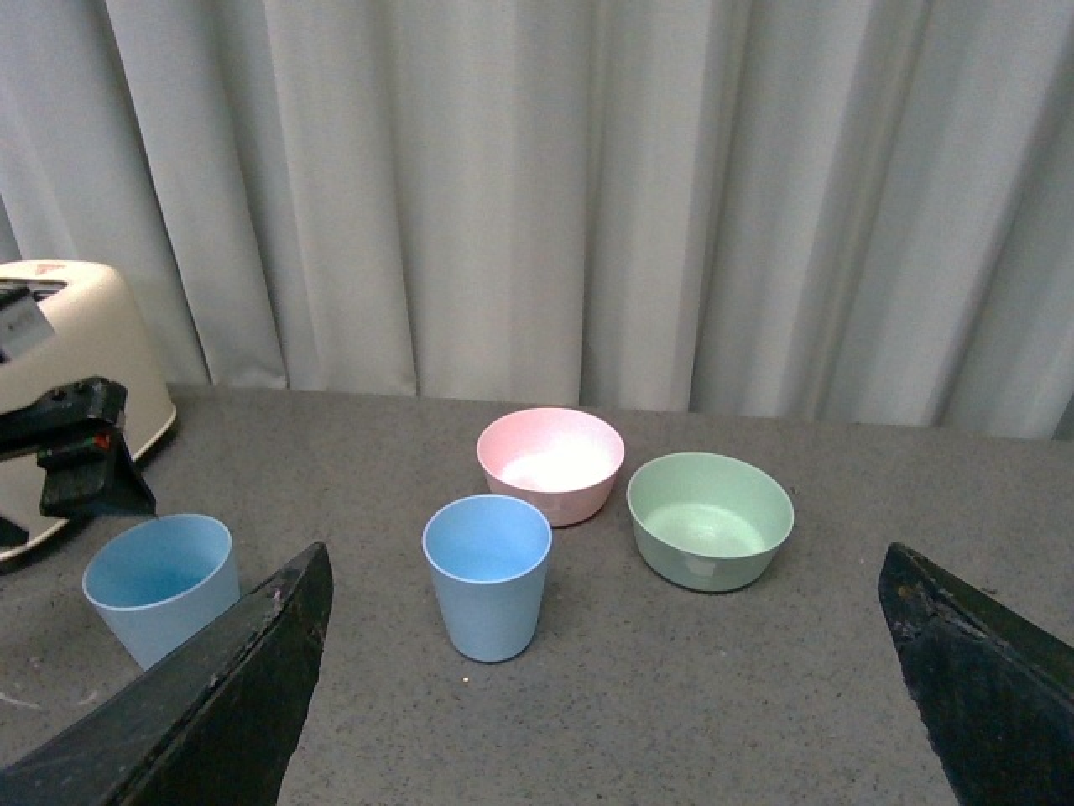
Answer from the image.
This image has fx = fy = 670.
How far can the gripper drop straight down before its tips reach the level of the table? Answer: about 27.9 cm
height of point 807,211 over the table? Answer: about 20.4 cm
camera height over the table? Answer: about 35.0 cm
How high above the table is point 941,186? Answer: about 22.7 cm
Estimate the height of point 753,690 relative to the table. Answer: about 0.0 cm
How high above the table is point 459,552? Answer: about 5.2 cm
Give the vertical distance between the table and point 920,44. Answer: about 33.4 cm
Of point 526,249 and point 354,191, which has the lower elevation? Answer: point 526,249
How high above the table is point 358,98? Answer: about 29.0 cm
